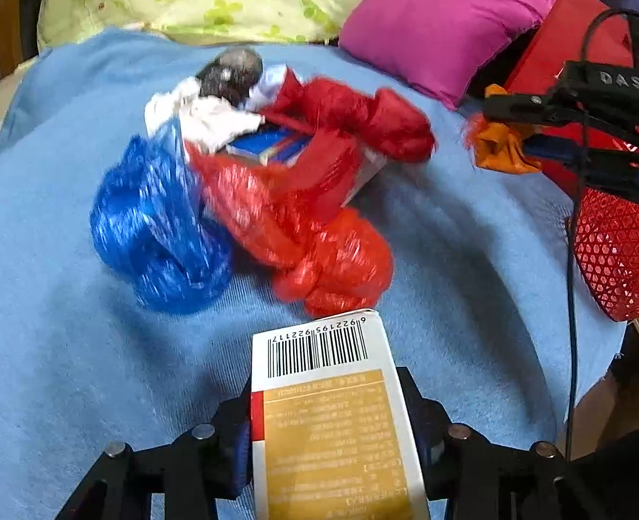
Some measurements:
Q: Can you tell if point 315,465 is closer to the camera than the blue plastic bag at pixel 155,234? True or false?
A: True
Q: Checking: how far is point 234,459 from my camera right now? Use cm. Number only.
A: 6.6
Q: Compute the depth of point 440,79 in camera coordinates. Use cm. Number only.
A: 41.0
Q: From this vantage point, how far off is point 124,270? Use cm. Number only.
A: 13.1
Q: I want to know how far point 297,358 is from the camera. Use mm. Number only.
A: 96
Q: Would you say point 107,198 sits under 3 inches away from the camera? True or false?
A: False
